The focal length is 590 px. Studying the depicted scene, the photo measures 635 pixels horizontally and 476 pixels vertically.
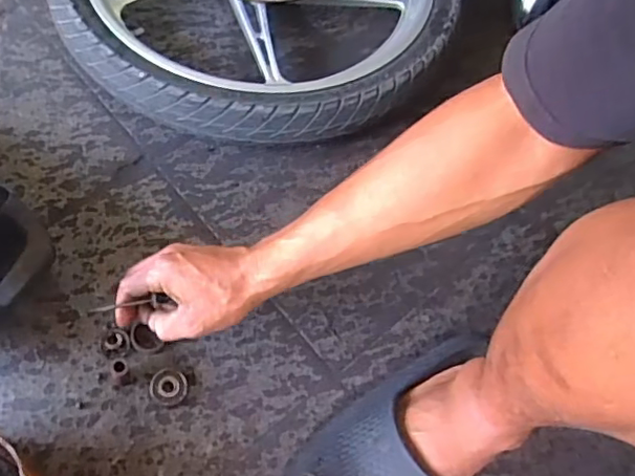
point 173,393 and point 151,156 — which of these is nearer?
point 173,393

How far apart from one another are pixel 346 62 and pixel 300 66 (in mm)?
62

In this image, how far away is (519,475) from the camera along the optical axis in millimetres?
594

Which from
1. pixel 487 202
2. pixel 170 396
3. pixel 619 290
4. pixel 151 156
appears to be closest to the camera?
pixel 619 290

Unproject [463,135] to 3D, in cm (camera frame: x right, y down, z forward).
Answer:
(9.7, -7.2, 43.5)

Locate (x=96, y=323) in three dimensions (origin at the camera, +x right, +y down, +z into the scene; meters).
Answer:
(-0.216, 0.084, 0.553)

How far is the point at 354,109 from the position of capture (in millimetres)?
656

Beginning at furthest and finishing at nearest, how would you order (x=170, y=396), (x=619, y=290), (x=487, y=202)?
(x=170, y=396) → (x=487, y=202) → (x=619, y=290)

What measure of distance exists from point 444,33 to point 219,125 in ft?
0.965

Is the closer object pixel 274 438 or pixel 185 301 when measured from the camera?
pixel 185 301

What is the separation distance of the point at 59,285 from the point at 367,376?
1.035 feet

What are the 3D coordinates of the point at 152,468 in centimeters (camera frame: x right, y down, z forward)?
(-14.8, 20.3, 51.7)

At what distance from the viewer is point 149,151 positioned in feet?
2.125

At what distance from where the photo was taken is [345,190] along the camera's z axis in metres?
0.473

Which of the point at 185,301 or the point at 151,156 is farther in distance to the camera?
the point at 151,156

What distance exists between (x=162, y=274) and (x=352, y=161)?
12.01 inches

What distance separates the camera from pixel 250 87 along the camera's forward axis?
25.22 inches

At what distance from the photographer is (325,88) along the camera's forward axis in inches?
26.02

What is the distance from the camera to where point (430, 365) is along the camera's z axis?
58.8cm

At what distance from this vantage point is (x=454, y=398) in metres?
0.520

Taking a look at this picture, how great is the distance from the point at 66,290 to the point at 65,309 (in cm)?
1.9

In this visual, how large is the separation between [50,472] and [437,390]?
344 millimetres

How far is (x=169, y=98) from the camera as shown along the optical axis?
0.610 meters
